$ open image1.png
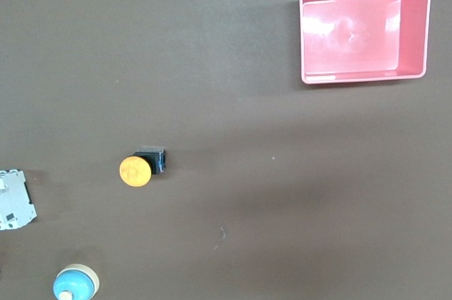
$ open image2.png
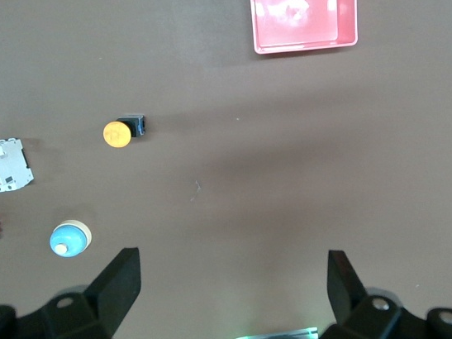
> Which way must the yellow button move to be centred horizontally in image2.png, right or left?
right
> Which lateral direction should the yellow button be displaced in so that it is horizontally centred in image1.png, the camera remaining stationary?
right
